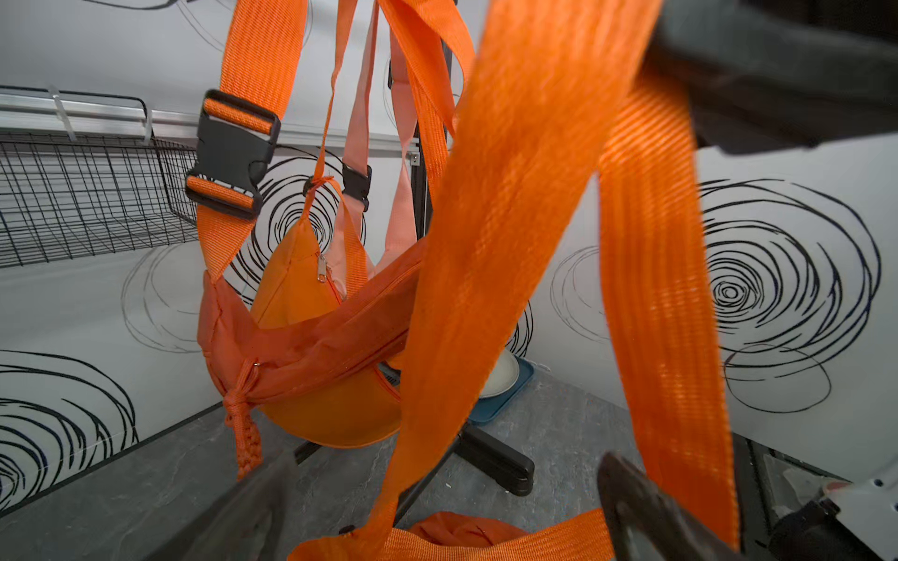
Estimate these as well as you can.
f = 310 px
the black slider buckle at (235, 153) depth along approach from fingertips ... 0.142 meters.
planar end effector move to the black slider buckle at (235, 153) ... 0.128 meters left; 0.069 meters up.
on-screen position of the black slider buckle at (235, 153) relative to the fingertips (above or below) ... Above.
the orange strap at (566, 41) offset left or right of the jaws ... 0.020 meters right.
